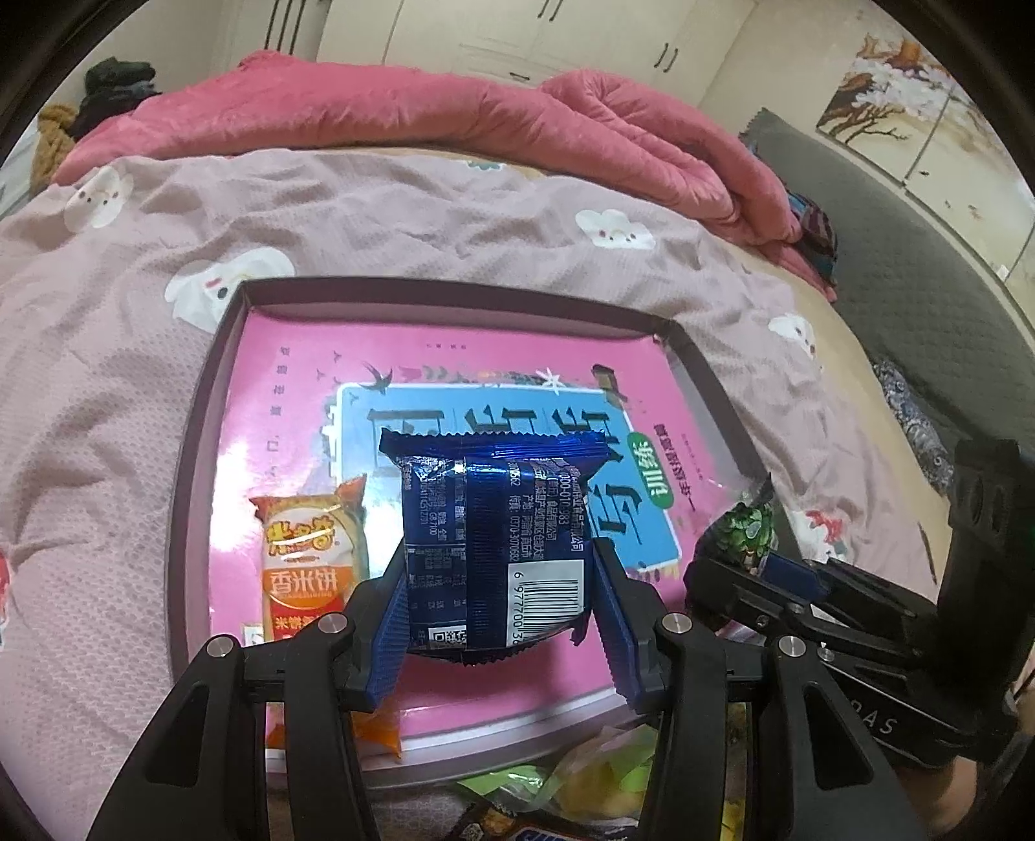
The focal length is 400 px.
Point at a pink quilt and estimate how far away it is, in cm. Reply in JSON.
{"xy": [609, 129], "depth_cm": 53.6}
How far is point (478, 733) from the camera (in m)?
0.121
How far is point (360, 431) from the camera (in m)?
0.178
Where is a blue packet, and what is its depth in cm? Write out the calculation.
Location: (497, 538)
Endpoints: (404, 543), (591, 545)
Apparent size = √((591 − 404)² + (545 − 543)²) = 187 px
Actual size ≈ 5.0 cm
Depth = focal length × actual size ÷ apparent size = 400 × 5.0 ÷ 187 = 10.7 cm
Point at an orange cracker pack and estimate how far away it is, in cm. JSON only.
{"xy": [314, 544], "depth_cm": 12.0}
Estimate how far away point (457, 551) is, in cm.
9.8
